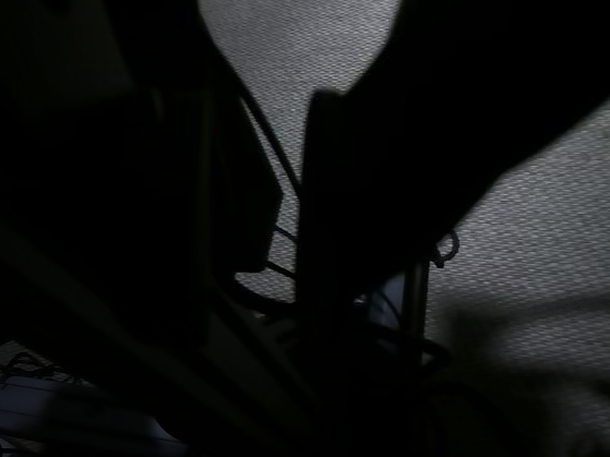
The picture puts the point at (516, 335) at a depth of 25.3 inches.
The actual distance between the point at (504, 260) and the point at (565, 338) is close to 4.1 inches.
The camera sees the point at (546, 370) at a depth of 24.5 inches.
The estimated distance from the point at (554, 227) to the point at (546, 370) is 6.5 inches.
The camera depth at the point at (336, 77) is 34.4 inches.
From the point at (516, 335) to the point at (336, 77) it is 17.2 inches.
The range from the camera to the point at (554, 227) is 27.4 inches.
